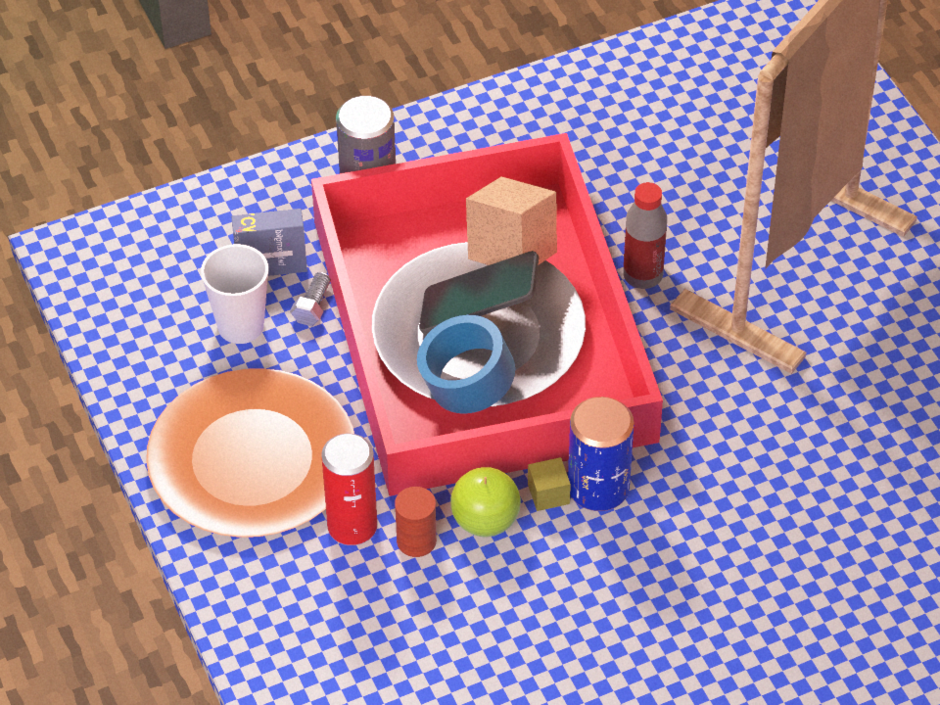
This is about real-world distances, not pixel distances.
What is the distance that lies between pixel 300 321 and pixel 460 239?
0.715ft

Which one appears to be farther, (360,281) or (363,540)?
(360,281)

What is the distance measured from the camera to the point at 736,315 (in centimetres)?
302.5

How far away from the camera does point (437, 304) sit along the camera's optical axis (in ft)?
10.018

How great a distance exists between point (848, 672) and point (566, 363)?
47.4cm

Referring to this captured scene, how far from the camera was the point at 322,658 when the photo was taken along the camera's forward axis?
2799 mm

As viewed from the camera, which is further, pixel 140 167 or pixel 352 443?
pixel 140 167

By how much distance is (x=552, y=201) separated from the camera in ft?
10.017

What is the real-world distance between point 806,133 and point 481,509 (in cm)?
52.4

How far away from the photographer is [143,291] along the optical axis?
3105 mm

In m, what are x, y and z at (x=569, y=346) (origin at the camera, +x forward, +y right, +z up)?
(3.026, 0.110, 0.007)

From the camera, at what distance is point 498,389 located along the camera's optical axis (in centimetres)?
293.8

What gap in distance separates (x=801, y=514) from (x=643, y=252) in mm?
356

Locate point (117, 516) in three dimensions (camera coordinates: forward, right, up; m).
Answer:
(3.802, -0.489, -0.228)

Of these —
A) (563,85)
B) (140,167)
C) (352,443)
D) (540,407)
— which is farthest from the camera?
(140,167)

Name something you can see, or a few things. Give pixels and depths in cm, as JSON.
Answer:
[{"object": "bolt", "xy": [311, 301], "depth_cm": 305.4}, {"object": "bottle", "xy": [645, 238], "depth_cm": 303.5}]

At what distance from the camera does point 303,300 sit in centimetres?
305.5

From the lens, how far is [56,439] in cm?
388.6
